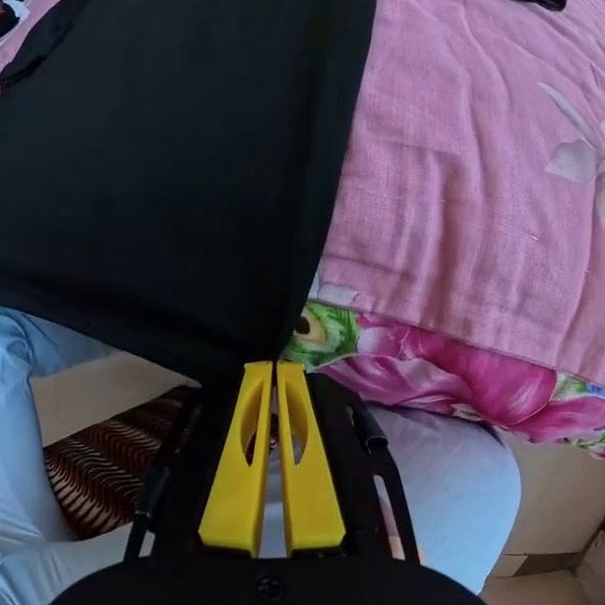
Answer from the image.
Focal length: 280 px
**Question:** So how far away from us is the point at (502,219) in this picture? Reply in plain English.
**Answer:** 13 cm from the camera.

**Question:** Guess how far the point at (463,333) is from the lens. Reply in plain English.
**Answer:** Around 14 cm.

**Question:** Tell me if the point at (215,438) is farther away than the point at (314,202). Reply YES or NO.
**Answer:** NO.

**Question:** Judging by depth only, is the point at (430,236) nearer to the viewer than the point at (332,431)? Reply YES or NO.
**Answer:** NO.

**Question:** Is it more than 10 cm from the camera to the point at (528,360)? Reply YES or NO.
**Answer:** YES.

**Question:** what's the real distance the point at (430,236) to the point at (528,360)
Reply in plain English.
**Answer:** It's about 9 cm.

